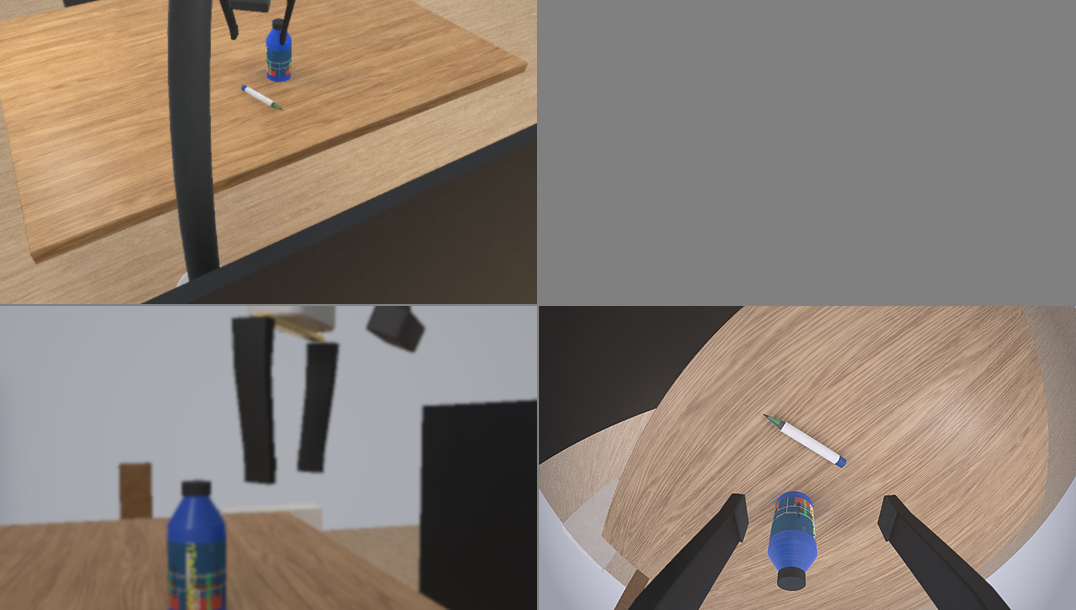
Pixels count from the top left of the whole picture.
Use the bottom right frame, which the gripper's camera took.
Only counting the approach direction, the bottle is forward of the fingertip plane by 5.5 cm.
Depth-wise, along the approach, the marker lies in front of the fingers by 13.6 cm.
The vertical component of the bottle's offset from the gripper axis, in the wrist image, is 7.9 cm down.
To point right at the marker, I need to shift 0.1 cm left and 0.6 cm up.
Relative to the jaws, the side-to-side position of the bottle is 2.0 cm left.
